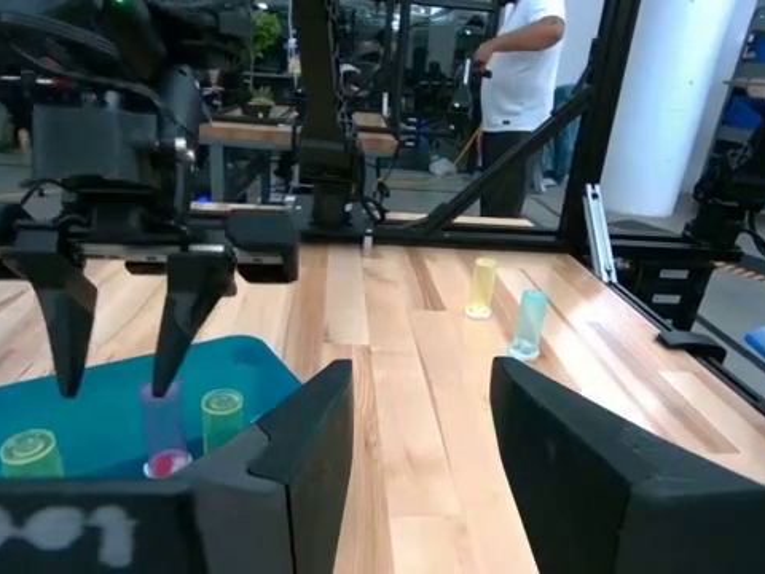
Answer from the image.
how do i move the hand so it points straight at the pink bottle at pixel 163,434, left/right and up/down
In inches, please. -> Left: 5.1 inches / down: 4.5 inches.
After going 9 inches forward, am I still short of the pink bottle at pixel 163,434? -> No.
